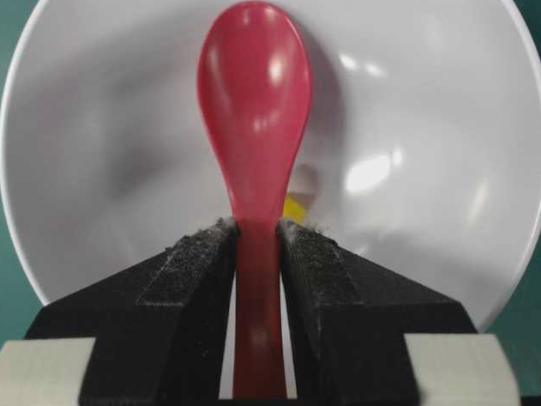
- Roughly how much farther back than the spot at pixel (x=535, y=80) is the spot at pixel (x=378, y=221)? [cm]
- 5.2 cm
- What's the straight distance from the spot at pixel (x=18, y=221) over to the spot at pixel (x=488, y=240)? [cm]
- 14.4 cm
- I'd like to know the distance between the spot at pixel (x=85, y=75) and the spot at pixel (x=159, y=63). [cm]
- 2.6 cm
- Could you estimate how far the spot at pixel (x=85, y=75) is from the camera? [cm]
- 18.1 cm
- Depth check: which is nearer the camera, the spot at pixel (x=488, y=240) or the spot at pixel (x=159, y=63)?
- the spot at pixel (x=488, y=240)
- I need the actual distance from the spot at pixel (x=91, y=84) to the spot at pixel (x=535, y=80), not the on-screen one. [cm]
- 13.7 cm
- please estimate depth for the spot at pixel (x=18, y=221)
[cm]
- 17.1 cm
